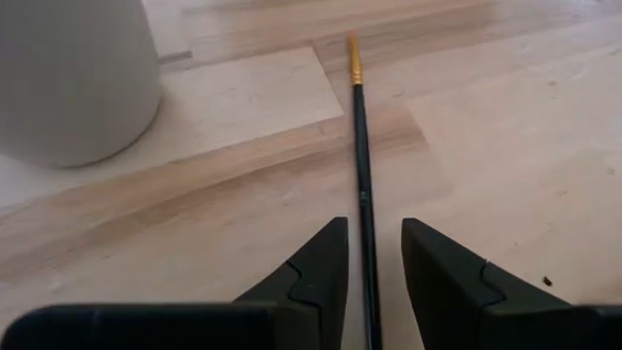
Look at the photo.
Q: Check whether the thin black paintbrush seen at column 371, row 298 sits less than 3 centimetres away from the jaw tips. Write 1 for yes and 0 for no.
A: 1
